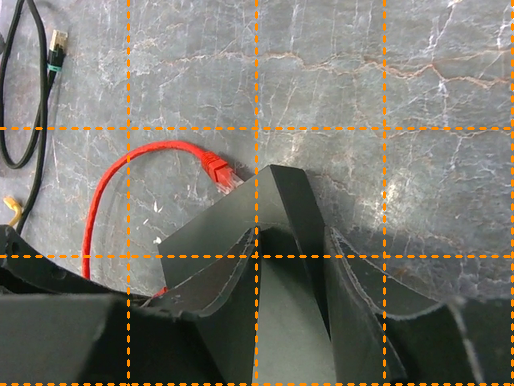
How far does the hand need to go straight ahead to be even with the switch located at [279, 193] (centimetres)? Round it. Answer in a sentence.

That'd be 1 cm.

